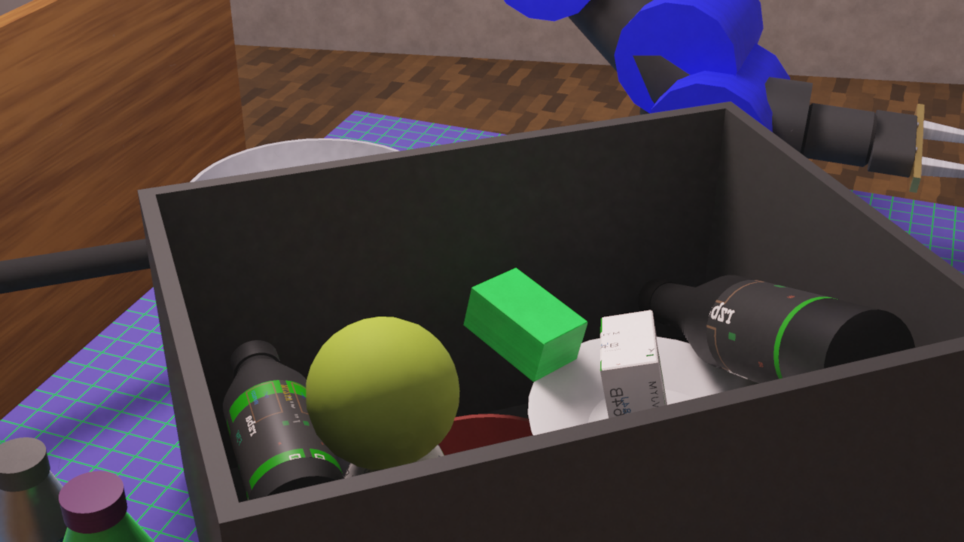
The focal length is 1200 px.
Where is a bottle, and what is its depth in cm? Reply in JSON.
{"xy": [772, 327], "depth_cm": 67.1}
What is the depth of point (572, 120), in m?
3.355
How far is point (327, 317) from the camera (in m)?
0.790
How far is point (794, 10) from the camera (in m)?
3.547
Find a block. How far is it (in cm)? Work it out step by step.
Position in the image: (525, 324)
Edge pixels: (474, 286), (573, 361)
Apparent size = sqrt((573 - 474)^2 + (361 - 286)^2) = 124 px
True size ≈ 7.7 cm
Distance from the camera = focal length * true size / apparent size = 1200 * 7.7 / 124 = 74.5 cm
